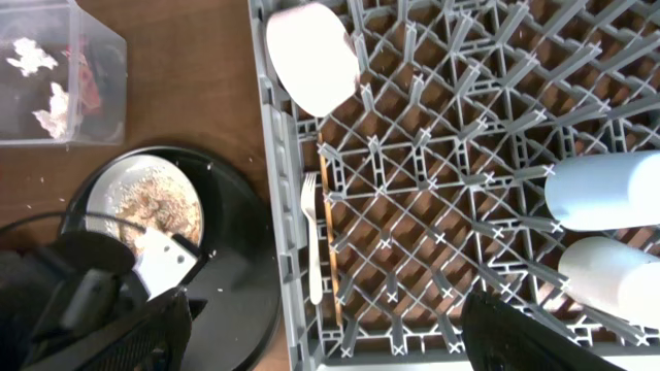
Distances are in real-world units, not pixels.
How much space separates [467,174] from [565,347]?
358 millimetres

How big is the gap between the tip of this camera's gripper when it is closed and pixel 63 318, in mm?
223

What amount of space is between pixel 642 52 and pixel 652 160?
142mm

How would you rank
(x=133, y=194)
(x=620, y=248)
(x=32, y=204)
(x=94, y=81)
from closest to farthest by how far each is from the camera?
(x=620, y=248) → (x=94, y=81) → (x=133, y=194) → (x=32, y=204)

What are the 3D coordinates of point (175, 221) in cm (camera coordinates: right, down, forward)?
(-20.9, 5.0, 46.1)

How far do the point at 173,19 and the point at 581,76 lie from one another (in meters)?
0.55

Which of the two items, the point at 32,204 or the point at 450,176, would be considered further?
the point at 32,204

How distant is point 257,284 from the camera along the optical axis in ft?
1.48

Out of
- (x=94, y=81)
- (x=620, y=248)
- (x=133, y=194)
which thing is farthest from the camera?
(x=133, y=194)

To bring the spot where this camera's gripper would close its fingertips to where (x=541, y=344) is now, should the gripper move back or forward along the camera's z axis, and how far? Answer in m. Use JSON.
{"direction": "back", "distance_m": 0.032}

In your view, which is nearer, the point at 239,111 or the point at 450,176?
the point at 450,176

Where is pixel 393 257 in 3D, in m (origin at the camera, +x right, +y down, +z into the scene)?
(0.082, 0.090, 0.416)

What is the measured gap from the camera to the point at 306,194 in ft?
1.35

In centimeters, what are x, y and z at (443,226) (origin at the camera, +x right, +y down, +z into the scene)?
(14.2, 5.0, 40.6)

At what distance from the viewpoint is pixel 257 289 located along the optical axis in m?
0.45

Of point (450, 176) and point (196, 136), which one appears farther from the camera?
point (196, 136)

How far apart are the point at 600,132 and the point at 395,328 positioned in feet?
1.05

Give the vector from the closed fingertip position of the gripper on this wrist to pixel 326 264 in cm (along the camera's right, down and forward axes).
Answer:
(-0.1, 6.6, 33.2)

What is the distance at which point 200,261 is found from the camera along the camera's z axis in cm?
35.3

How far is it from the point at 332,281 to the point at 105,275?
251 millimetres

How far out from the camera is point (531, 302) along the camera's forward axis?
38.1cm

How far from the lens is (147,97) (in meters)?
0.50

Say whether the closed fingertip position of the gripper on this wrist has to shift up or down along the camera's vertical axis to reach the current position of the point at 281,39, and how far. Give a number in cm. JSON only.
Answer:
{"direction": "up", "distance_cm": 17.4}

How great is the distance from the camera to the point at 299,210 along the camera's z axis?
15.77 inches

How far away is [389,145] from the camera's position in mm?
410

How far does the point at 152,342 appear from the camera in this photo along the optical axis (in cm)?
7.5

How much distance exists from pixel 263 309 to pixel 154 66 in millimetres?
388
